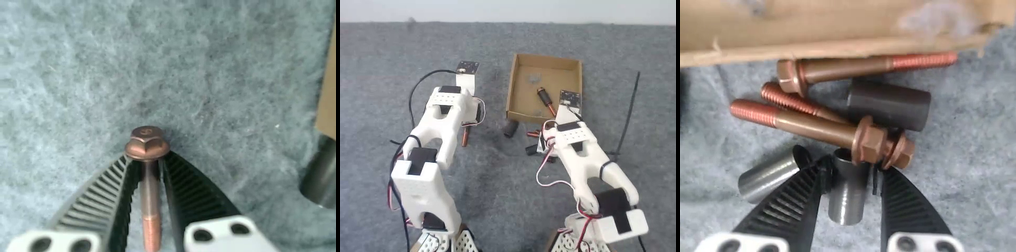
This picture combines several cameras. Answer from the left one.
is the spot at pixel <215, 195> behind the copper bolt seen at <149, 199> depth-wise no
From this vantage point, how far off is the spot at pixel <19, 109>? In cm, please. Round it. roughly 11 centimetres
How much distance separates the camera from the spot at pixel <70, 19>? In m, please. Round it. roughly 0.10 metres
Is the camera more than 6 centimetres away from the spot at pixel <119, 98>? yes
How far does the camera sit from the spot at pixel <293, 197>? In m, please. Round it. roughly 0.13 metres
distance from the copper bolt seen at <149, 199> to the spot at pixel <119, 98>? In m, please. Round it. roughly 0.05 metres
